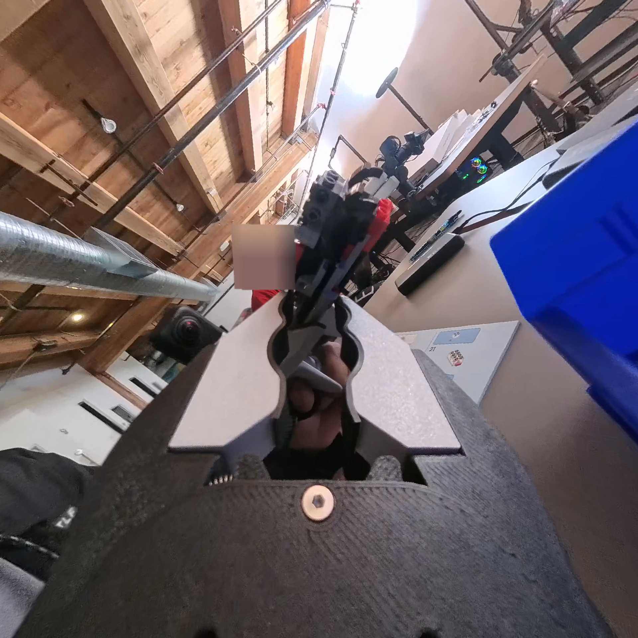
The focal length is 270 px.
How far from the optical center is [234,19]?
2.747m

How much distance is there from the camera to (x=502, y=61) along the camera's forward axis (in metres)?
2.150

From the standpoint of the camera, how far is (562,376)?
0.174 meters

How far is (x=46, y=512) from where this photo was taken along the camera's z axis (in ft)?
0.878

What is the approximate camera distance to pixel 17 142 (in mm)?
1935

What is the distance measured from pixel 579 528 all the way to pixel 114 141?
13.541ft

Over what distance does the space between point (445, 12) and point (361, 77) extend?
147.6 centimetres

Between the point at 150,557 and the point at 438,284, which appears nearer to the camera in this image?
the point at 150,557

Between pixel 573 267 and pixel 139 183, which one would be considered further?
pixel 139 183

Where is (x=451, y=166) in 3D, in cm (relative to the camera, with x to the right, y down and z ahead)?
(51.5, -59.3, 104.0)

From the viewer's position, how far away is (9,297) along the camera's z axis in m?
2.937

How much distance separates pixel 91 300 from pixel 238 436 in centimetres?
605.6

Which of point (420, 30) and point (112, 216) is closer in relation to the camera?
point (112, 216)

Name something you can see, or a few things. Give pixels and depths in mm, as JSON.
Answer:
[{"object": "instruction sheet", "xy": [483, 348], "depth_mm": 243}, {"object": "model", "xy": [331, 241], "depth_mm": 112}]

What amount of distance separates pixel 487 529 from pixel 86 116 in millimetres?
3809

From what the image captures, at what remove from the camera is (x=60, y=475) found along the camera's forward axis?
0.311m

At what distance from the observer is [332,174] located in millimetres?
105

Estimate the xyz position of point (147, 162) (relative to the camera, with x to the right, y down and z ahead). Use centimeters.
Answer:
(-222.5, -203.1, 347.0)
